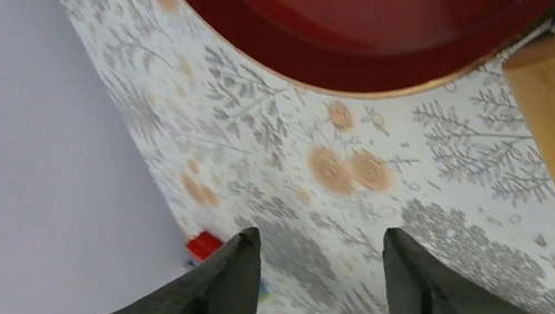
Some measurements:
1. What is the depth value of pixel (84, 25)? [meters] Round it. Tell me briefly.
The camera sees pixel (84, 25) at a depth of 0.53 m.
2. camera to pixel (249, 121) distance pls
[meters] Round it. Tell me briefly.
Pixel (249, 121) has a depth from the camera of 0.37 m.
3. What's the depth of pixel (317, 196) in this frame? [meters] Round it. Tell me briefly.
From the lens, pixel (317, 196) is about 0.36 m away.
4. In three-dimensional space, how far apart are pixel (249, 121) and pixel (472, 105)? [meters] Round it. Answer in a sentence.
The segment joining pixel (249, 121) and pixel (472, 105) has a length of 0.20 m.
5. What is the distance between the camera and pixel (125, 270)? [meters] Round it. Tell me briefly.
Pixel (125, 270) appears at a camera distance of 0.78 m.
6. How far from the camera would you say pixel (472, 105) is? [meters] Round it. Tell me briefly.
The depth at pixel (472, 105) is 0.21 m.
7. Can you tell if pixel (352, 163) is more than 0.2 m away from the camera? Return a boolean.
True
